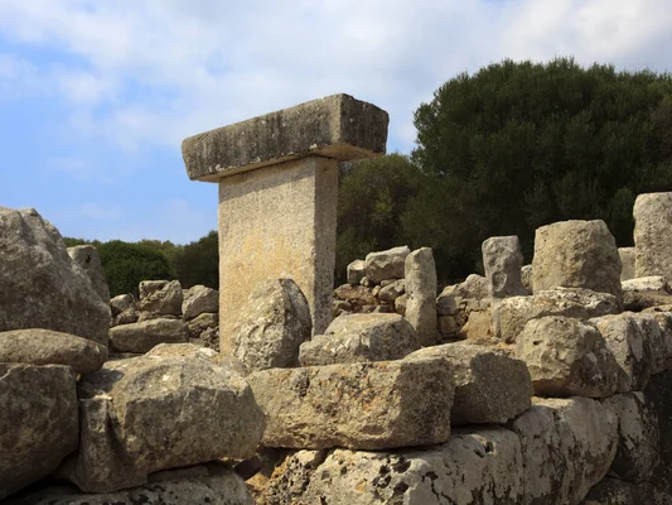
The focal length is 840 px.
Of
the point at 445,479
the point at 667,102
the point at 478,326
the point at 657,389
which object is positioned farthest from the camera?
the point at 667,102

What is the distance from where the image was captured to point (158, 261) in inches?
737

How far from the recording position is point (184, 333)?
10165mm

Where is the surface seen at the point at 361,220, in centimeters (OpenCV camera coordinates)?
(71, -90, 2369)

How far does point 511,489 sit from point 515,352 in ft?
4.22

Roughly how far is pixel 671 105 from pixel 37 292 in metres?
19.5

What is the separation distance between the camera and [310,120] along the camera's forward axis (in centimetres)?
721

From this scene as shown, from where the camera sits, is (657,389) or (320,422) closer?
(320,422)

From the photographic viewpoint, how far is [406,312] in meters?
11.4

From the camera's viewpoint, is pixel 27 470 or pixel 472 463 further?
pixel 472 463

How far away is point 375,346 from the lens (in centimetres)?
360

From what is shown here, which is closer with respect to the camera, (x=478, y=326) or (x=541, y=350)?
(x=541, y=350)

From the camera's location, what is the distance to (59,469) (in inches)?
80.3

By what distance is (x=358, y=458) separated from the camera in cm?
269

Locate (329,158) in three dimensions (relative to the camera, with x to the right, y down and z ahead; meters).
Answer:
(-0.06, -0.84, 7.52)

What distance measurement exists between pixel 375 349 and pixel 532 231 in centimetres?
1566

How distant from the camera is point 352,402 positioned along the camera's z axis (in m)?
2.72

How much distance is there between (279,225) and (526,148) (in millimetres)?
12329

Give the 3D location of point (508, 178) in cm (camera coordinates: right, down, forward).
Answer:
(389, -166, 1905)

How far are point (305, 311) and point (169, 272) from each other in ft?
49.0

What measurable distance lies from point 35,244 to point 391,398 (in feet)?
3.79

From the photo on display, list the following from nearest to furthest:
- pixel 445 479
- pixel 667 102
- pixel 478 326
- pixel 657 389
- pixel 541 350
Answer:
pixel 445 479 → pixel 541 350 → pixel 657 389 → pixel 478 326 → pixel 667 102

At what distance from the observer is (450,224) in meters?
19.6
